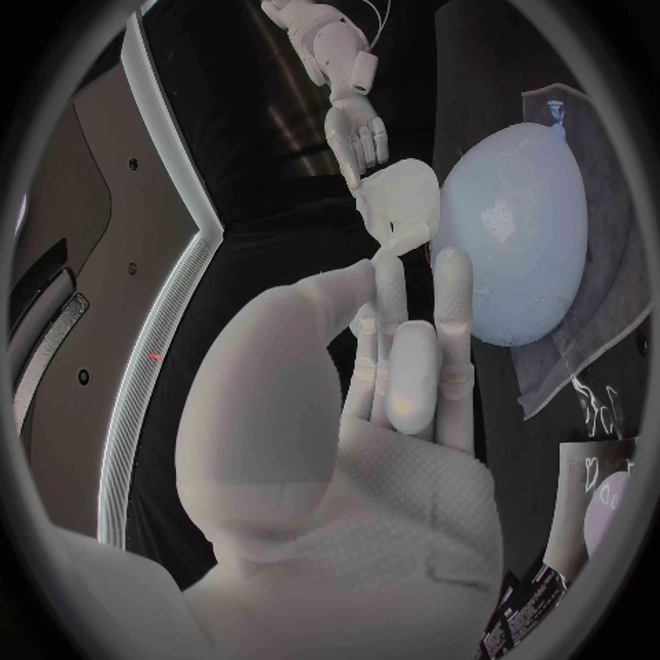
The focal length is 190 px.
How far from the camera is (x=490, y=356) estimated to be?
284 mm

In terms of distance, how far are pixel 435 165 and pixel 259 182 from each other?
109.9cm

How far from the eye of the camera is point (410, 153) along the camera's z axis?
76.2cm

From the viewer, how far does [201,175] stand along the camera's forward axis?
103.0 centimetres

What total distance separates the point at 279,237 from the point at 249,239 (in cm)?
27.9

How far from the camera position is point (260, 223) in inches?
49.06

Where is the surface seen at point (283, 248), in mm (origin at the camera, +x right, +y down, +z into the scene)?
(-297, -406, 1074)

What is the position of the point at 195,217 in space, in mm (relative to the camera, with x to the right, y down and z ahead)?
(-1030, -684, 1086)

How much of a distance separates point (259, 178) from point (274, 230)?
31.9 cm

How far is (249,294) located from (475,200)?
41.27 inches

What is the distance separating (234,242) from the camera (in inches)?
50.07

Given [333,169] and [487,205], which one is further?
[333,169]

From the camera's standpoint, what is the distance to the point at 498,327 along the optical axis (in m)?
0.13

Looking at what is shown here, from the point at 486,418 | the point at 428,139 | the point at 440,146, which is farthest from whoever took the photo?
the point at 428,139

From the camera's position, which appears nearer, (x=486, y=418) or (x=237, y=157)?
(x=486, y=418)

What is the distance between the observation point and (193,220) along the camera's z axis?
3.516 ft

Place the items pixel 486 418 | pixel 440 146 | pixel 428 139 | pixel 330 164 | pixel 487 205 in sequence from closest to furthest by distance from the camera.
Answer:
pixel 487 205, pixel 486 418, pixel 440 146, pixel 428 139, pixel 330 164

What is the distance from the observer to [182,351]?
3.087ft

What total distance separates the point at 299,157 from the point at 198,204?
2.734 ft

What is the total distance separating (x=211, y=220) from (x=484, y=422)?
5.903ft

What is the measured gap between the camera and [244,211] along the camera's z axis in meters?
1.25

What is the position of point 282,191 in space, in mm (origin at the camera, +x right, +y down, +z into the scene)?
(-340, -758, 1107)

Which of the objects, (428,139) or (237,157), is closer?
(428,139)
